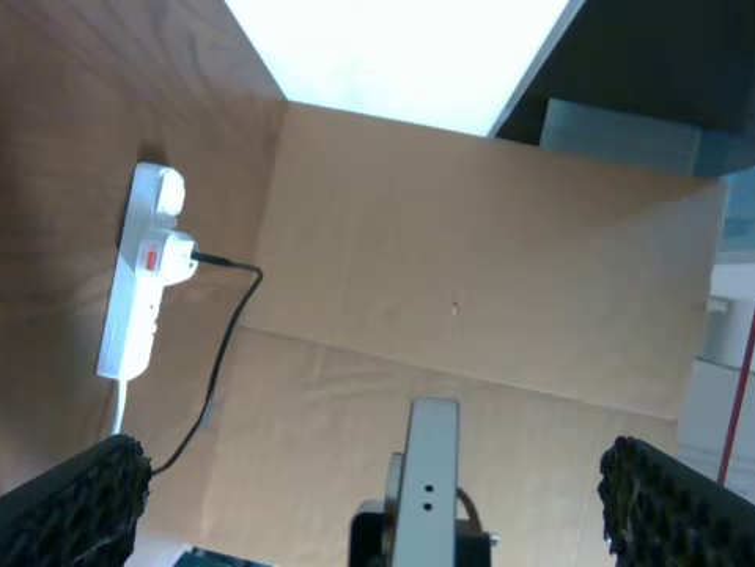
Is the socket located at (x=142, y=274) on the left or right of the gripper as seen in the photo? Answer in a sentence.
The socket located at (x=142, y=274) lies to the gripper's left.

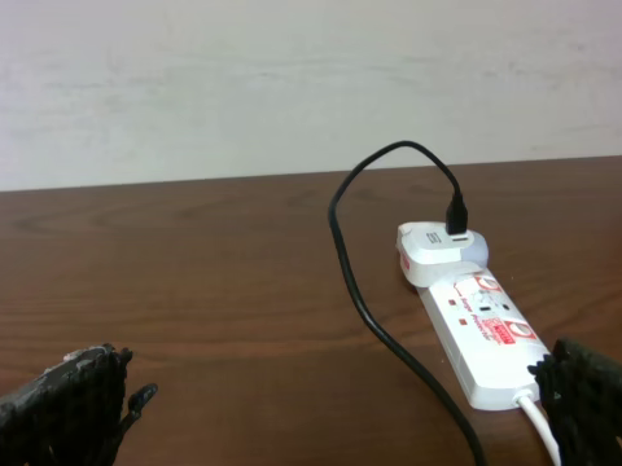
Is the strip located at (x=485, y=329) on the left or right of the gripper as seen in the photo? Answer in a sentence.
The strip located at (x=485, y=329) lies to the gripper's right.

